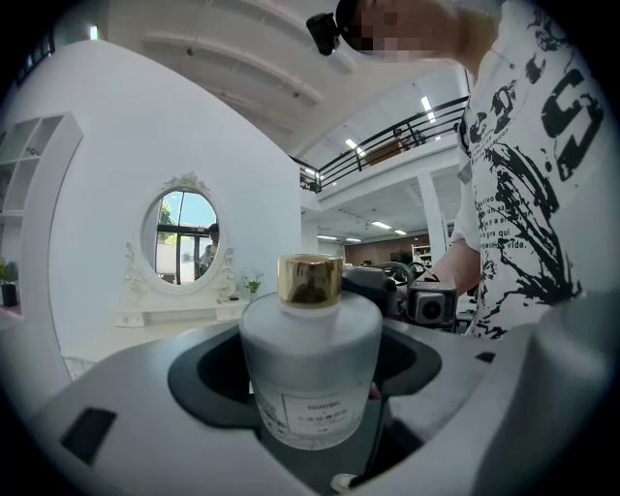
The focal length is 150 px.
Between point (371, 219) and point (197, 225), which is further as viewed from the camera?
point (371, 219)

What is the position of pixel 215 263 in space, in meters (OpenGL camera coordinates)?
(-0.554, -0.097, -0.763)

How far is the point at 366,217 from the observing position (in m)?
4.442

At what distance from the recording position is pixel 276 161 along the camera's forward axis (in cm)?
117.9

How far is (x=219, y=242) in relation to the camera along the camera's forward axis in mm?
787

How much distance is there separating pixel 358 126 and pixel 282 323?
17.278ft

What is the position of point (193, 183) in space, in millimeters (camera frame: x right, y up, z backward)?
(-696, 379, -690)

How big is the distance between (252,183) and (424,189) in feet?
7.717

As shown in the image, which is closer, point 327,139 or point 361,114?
point 361,114

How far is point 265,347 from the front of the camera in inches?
2.56

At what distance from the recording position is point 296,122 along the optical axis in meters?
3.824

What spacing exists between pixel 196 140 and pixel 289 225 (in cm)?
93.0

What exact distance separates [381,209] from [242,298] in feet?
13.408

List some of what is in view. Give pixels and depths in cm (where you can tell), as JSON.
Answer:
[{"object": "table", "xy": [170, 317]}, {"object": "gold cap", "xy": [311, 280], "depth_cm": 7.8}, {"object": "bottle", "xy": [311, 373], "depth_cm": 5.9}]

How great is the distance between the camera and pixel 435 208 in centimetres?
171.4

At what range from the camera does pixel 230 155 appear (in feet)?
2.844

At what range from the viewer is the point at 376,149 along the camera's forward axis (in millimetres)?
2618

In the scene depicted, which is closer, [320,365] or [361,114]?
[320,365]
